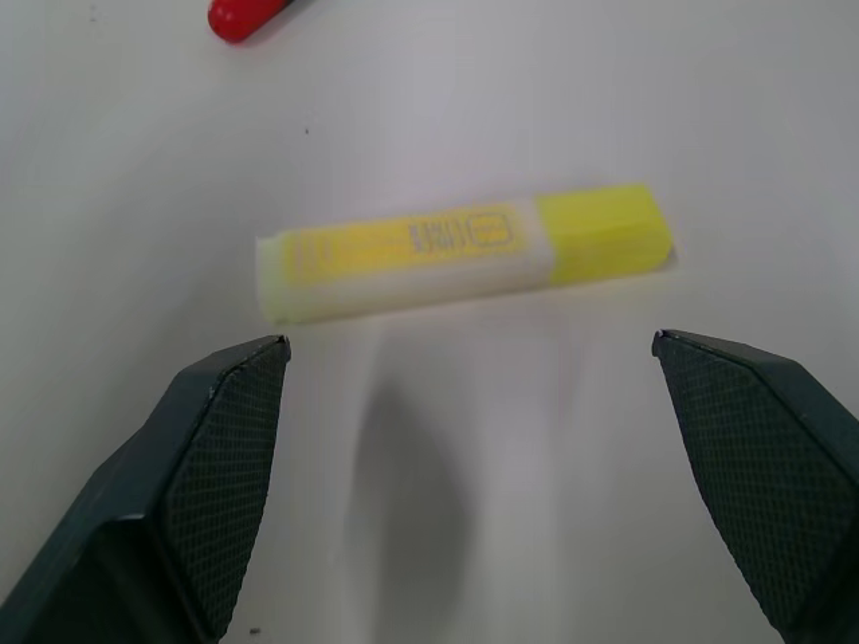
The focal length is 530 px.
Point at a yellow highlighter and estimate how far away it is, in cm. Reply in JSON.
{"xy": [553, 240], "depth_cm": 13.2}
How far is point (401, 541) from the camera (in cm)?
11.1
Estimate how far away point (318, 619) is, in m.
0.10
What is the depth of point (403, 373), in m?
0.13
